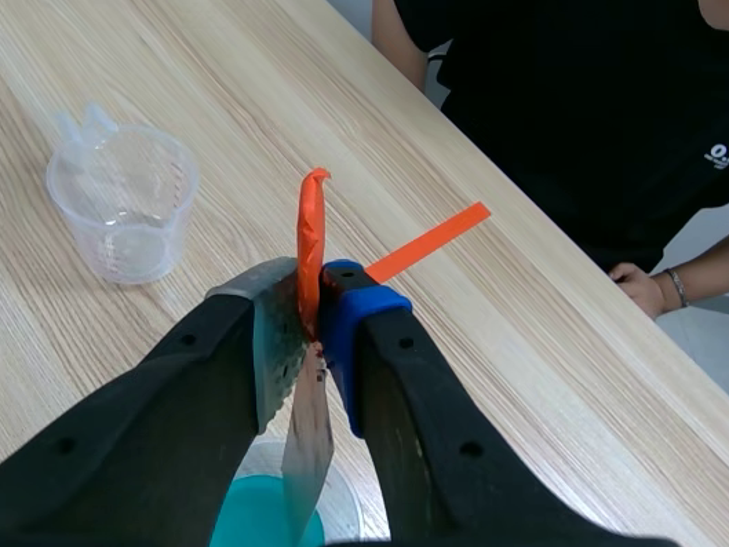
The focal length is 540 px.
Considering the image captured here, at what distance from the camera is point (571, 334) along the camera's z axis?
1.683 feet

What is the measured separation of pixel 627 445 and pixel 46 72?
61.9cm

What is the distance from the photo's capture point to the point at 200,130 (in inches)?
20.03

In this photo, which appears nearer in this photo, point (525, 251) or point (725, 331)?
point (525, 251)

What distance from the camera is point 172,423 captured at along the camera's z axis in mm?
77

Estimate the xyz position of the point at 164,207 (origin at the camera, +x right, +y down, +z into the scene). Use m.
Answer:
(-0.160, -0.053, 0.432)

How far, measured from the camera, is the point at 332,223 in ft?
1.631

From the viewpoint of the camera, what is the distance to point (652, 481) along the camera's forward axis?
45.2cm

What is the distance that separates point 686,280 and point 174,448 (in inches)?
32.66

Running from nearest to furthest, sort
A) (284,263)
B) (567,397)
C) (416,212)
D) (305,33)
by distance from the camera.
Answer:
(284,263), (567,397), (416,212), (305,33)

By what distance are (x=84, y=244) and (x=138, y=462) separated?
0.328 meters

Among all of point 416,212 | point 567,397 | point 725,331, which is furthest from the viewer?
point 725,331

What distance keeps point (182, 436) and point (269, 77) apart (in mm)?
555

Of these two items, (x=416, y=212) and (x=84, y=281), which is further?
(x=416, y=212)

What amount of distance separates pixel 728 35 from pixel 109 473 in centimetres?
63.5

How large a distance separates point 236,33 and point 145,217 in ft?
0.913

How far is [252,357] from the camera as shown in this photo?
10.4 centimetres

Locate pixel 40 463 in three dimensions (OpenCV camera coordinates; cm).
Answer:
(-3.7, 2.2, 6.1)

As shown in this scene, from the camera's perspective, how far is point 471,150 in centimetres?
61.7

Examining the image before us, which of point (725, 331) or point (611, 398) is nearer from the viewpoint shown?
point (611, 398)

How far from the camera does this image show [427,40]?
69.7 centimetres

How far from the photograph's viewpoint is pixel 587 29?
1.855 ft

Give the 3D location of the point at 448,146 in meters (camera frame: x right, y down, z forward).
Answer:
(0.095, -0.143, 0.607)
